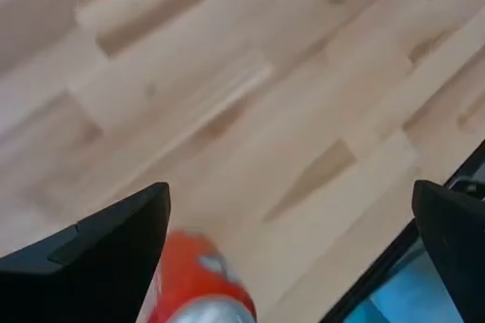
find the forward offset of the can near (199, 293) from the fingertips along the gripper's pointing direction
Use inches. ~2.0 in
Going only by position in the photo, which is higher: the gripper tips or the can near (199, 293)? the gripper tips
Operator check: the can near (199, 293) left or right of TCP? left
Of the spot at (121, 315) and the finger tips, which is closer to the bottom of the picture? the spot at (121, 315)
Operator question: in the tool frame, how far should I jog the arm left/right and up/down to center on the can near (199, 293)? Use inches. 1.8 in to the left, 3.5 in down
